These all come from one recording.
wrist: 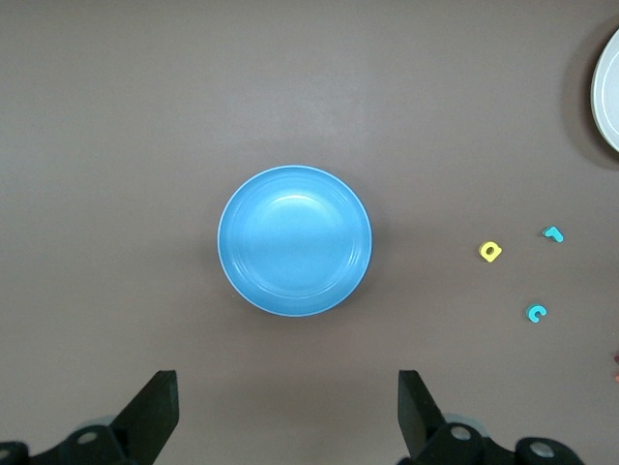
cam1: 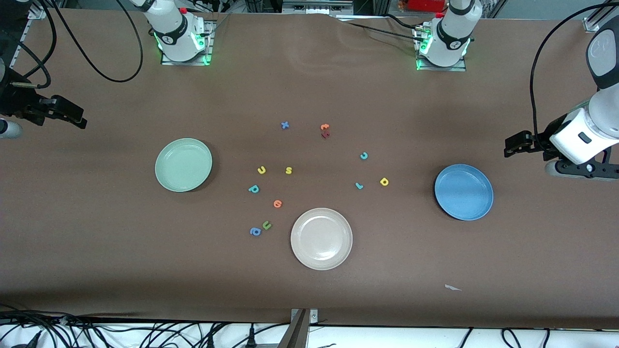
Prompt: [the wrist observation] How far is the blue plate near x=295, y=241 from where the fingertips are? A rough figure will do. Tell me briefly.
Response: Around 339 mm to the blue plate near x=295, y=241.

